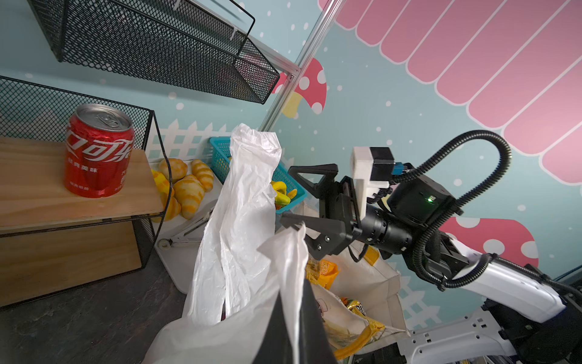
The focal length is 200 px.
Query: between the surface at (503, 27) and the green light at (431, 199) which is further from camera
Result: The surface at (503, 27) lies farther out.
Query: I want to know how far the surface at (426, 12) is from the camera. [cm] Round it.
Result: It's about 60 centimeters away.
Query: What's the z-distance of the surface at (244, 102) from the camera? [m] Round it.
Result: The surface at (244, 102) sits about 0.73 meters away.
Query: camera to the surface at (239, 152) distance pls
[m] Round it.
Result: About 0.20 meters.
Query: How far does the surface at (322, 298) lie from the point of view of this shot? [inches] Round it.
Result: Maybe 16 inches.
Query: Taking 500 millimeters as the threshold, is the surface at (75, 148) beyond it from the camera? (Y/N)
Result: N
